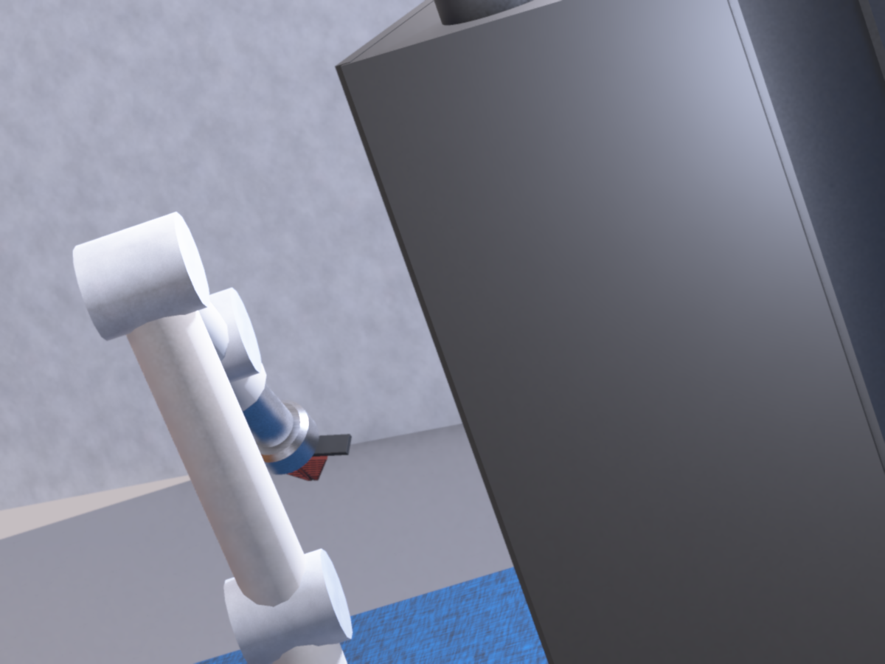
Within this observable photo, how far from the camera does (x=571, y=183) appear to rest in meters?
2.266

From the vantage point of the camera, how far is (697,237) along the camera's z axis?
2251mm

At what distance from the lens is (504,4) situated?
2.271m

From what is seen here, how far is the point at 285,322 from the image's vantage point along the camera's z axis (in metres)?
7.237

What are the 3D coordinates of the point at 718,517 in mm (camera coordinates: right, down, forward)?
(177, 119, 2306)

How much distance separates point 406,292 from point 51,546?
3.025ft

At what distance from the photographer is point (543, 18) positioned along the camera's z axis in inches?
88.07

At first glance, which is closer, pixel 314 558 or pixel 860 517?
pixel 860 517

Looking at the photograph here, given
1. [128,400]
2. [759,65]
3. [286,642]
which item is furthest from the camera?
[128,400]

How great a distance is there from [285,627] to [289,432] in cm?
33.8

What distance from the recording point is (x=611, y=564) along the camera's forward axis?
2340 millimetres

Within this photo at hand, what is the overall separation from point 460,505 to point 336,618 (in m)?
3.667

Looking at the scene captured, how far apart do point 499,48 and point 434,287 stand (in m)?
0.168

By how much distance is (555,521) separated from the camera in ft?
7.685

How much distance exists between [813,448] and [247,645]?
730 millimetres

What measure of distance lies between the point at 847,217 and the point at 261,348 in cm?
502.7

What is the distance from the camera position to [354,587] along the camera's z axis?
6.239m

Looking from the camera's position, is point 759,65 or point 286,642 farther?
point 286,642

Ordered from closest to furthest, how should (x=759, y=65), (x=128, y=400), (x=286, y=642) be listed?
(x=759, y=65) → (x=286, y=642) → (x=128, y=400)

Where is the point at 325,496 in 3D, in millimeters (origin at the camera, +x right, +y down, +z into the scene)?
(-226, 317, 6929)

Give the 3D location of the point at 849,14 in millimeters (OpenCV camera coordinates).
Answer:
(275, -215, 2427)

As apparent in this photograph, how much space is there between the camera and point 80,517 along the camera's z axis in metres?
7.466
